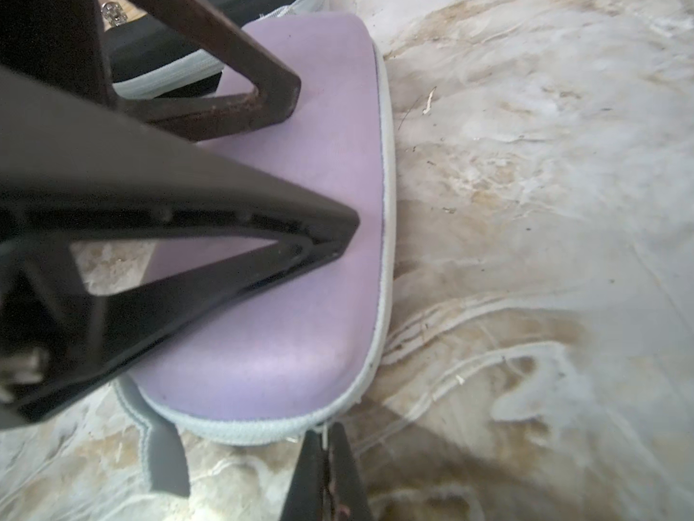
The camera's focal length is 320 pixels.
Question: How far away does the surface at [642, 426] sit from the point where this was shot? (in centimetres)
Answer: Looks like 9.3 cm.

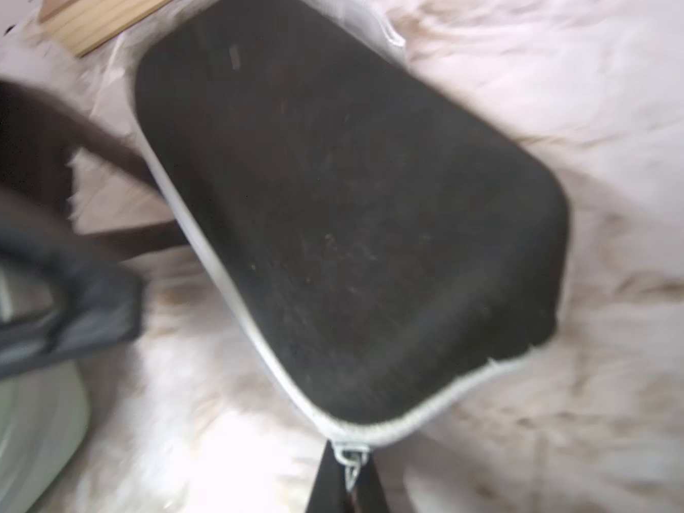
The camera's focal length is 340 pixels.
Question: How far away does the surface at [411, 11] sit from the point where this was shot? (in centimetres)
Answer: Looks like 16.8 cm.

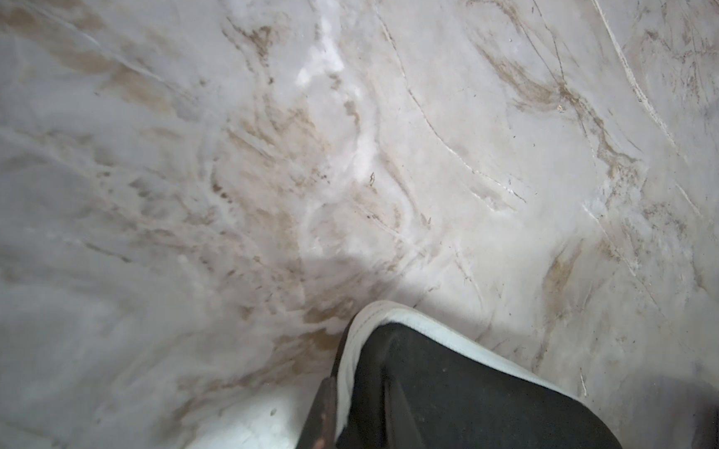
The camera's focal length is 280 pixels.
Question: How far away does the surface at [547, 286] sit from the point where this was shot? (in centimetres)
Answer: Looks like 17.7 cm.

